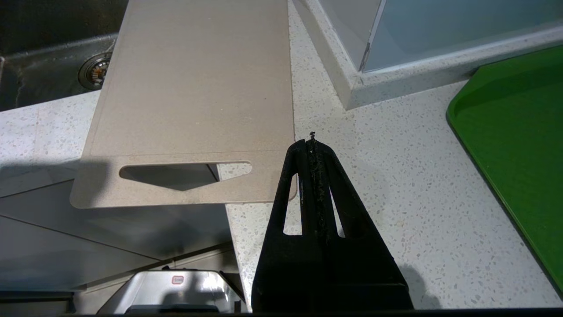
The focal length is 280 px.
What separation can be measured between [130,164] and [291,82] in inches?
9.11

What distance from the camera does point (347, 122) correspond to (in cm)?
36.5

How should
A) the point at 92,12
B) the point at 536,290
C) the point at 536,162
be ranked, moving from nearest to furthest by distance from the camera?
1. the point at 536,290
2. the point at 536,162
3. the point at 92,12

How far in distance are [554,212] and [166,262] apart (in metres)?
1.13

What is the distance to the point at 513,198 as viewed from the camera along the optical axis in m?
0.32

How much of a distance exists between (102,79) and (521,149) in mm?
810

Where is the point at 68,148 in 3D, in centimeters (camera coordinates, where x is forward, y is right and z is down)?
(35.6, -26.9, -1.7)

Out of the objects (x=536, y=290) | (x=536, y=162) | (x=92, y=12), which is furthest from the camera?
(x=92, y=12)

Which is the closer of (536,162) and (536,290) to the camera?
(536,290)

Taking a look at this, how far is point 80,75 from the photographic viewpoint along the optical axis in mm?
659

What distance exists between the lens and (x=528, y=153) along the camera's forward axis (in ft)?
1.13

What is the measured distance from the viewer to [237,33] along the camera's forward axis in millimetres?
428

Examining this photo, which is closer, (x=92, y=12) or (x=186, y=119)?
(x=186, y=119)

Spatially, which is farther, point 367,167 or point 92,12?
point 92,12

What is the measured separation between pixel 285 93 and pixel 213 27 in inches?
6.56

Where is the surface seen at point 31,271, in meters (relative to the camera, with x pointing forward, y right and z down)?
(0.727, -0.644, 0.282)

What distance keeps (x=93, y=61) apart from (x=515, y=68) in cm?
83.5

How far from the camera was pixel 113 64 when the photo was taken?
15.99 inches

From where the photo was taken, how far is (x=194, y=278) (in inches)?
34.49

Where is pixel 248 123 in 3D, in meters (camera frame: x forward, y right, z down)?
(0.363, -0.041, -0.049)

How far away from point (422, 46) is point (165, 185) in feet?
1.13

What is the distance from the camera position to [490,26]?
12.82 inches

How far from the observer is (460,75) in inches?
14.77
